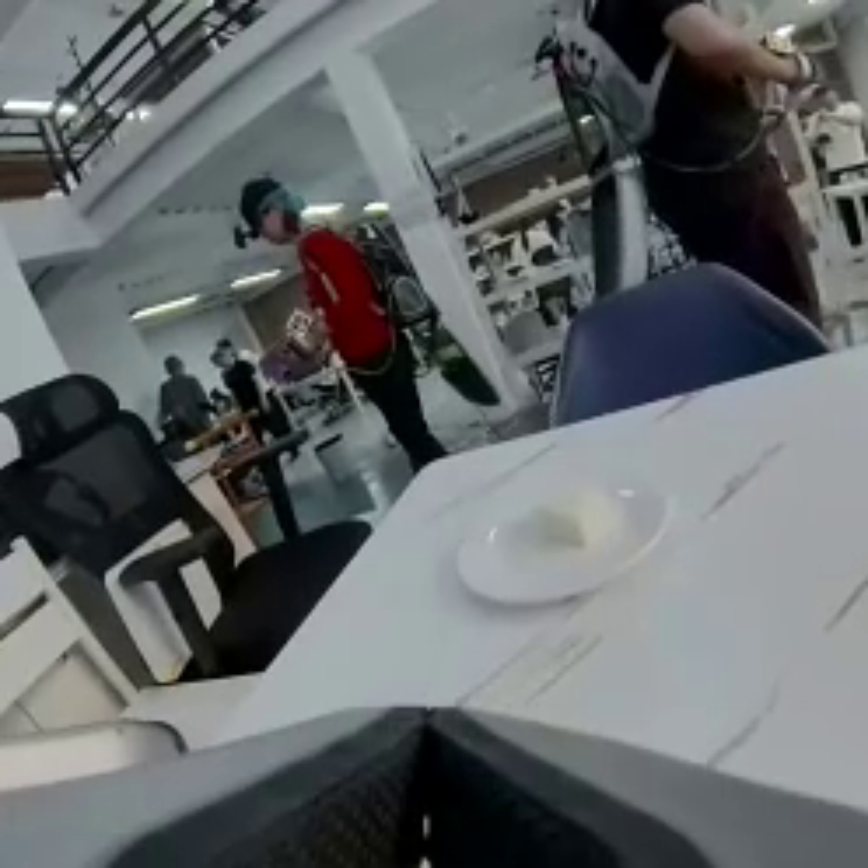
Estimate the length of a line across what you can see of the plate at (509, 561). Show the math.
Physical size: about 14.0 cm
Opposite edges: (459, 573), (667, 525)
Size in the image = sqrt((667 - 459)^2 + (573 - 525)^2) = 213 px
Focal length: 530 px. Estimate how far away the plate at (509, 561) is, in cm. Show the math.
Distance = focal length * physical size / size in the image = 530 * 14.0 / 213 = 34.8 cm
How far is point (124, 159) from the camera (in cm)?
293.4
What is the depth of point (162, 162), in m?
2.954
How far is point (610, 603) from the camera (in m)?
0.272
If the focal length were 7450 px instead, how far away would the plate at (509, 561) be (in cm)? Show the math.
Distance = focal length * physical size / size in the image = 7450 * 14.0 / 213 = 489.7 cm
